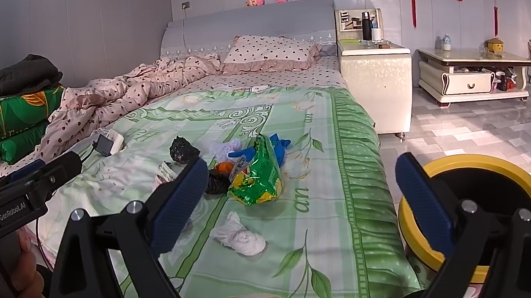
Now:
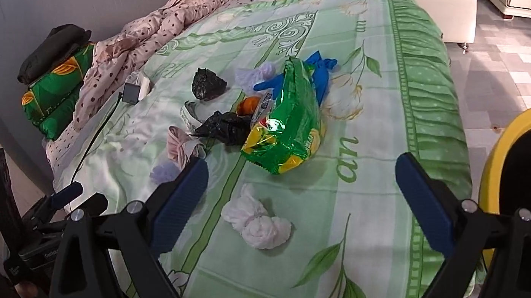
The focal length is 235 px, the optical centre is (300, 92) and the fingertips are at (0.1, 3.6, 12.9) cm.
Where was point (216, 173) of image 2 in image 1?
[198, 213]
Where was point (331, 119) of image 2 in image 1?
[287, 179]
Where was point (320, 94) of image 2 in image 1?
[279, 162]
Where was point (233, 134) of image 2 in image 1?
[214, 184]
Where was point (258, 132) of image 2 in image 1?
[241, 177]
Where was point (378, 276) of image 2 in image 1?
[333, 265]
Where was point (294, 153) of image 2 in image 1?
[267, 191]
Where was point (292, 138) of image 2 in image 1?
[266, 180]
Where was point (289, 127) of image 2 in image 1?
[264, 174]
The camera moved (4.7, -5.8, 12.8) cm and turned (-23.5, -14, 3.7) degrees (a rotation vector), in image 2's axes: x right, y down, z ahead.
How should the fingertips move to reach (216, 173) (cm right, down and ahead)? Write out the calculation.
In image 1: (198, 213)
Lens distortion: too large to triangulate
Depth by eye ≈ 30.3 cm
Right of the camera ≈ -12.0 cm
Down from the camera ≈ 11.5 cm
From the fingertips = (right, down, depth) - fingertips = (-12.0, 11.5, 30.3) - (0.1, 3.6, 12.9) = (-12.1, 7.9, 17.4) cm
Between the fingers? no
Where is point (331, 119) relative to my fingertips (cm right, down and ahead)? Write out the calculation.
In image 1: (287, 179)
Lens distortion: too large to triangulate
Depth by eye ≈ 32.4 cm
Right of the camera = (x - centre x) * depth / focal length = (331 - 300) * 32.4 / 235 = 4.3 cm
Down from the camera = (y - centre y) * depth / focal length = (119 - 92) * 32.4 / 235 = 3.7 cm
From the fingertips = (right, down, depth) - fingertips = (4.3, 3.7, 32.4) - (0.1, 3.6, 12.9) = (4.2, 0.1, 19.5) cm
Between the fingers? no
